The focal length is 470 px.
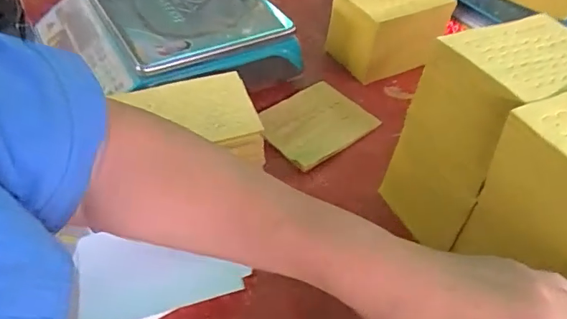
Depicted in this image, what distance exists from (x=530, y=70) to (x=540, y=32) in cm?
8.5

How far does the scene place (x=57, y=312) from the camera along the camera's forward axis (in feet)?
0.82

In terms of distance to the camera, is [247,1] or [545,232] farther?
[247,1]

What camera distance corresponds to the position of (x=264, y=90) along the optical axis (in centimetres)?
68.3

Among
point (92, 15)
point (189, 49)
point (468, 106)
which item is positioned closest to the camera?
point (468, 106)

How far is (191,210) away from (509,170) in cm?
27.2

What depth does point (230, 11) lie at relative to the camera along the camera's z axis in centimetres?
65.9

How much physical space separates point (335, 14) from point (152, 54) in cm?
30.6

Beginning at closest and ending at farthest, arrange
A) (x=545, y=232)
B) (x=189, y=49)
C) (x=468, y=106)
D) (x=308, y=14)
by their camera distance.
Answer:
(x=545, y=232)
(x=468, y=106)
(x=189, y=49)
(x=308, y=14)

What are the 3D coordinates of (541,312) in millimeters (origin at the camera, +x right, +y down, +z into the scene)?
(121, 71, 219)

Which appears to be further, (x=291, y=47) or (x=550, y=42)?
(x=291, y=47)

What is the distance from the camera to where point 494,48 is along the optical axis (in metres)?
0.44

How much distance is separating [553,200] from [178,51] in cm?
45.1

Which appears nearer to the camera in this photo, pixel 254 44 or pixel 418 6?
pixel 254 44

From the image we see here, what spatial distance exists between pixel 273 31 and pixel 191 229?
1.265 ft

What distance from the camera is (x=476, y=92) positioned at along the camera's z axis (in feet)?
1.39

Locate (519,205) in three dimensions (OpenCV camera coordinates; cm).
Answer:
(21.2, 4.1, 41.1)

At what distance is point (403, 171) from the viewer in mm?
536

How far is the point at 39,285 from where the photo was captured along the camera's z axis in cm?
24.2

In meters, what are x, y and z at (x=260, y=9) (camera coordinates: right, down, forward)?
(-0.033, -0.217, 0.668)

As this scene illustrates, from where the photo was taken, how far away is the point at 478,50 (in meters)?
0.43

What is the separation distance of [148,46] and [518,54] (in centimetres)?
43.4

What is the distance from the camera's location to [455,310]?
222mm
